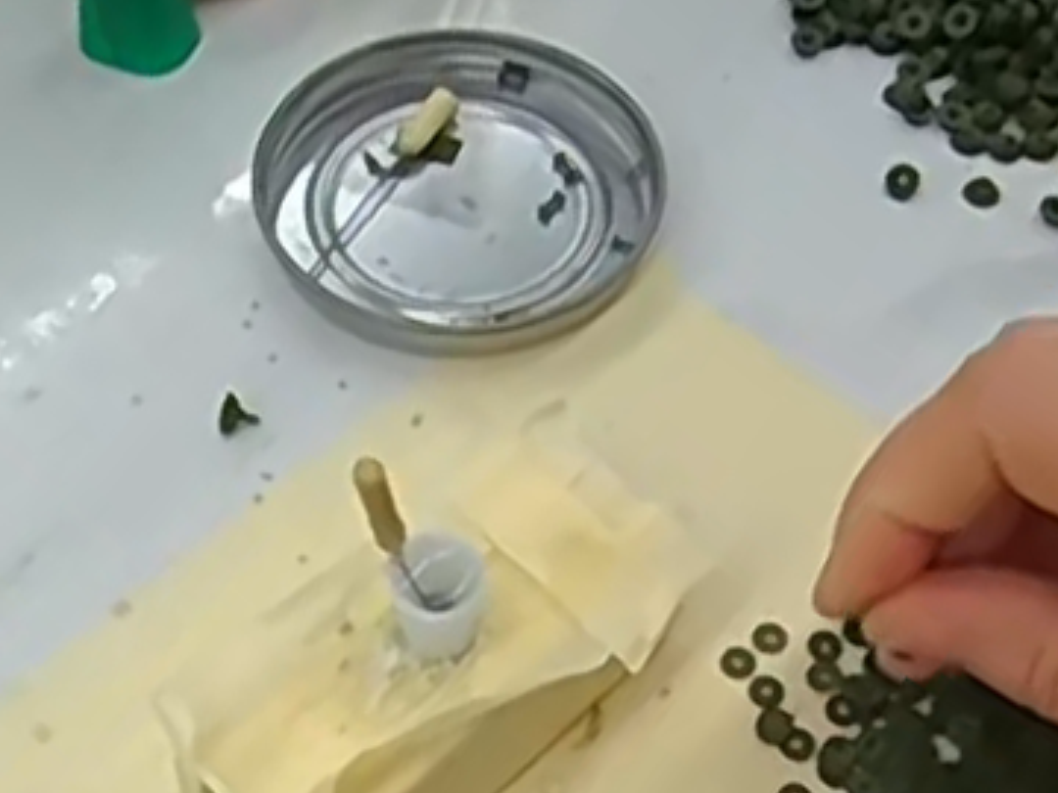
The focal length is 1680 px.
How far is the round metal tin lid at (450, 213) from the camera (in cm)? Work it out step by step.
Endpoints: (252, 189), (667, 189)
True size ≈ 8.3 cm
Size in the image = 667 - 252 = 415 px
Distance = focal length * true size / size in the image = 1680 * 8.3 / 415 = 33.6 cm
